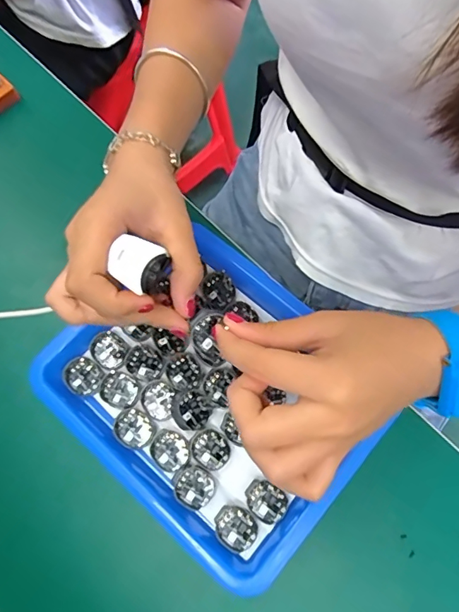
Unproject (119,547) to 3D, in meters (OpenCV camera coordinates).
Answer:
(-0.081, 0.177, 0.342)

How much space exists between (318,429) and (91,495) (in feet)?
0.691

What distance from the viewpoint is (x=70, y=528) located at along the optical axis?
34.1 centimetres

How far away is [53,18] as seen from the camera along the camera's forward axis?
0.626 m

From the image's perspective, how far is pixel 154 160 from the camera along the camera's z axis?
290 mm

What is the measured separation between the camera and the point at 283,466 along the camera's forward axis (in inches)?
8.82

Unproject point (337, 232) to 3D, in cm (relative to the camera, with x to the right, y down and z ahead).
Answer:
(9.0, -6.1, 38.3)

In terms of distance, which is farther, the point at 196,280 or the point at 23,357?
the point at 23,357

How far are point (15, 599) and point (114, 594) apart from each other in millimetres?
66

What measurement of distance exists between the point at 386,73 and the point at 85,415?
290 mm

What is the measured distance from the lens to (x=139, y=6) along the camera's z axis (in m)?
0.726

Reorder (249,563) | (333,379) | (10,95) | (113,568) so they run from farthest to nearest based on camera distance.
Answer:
(10,95)
(113,568)
(249,563)
(333,379)

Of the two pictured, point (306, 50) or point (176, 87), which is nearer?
point (306, 50)

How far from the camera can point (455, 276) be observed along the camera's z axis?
0.378 metres

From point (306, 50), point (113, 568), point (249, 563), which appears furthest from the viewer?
point (113, 568)

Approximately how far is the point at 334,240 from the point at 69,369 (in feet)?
0.771

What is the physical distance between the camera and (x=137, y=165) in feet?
0.929

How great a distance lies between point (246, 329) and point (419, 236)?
0.189 meters

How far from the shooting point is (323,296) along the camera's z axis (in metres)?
0.424

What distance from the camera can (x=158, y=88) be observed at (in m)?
0.317

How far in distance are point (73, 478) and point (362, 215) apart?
30.0 centimetres

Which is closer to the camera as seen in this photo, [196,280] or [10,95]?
[196,280]

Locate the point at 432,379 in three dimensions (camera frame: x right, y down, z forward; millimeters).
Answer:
(110, 40, 248)
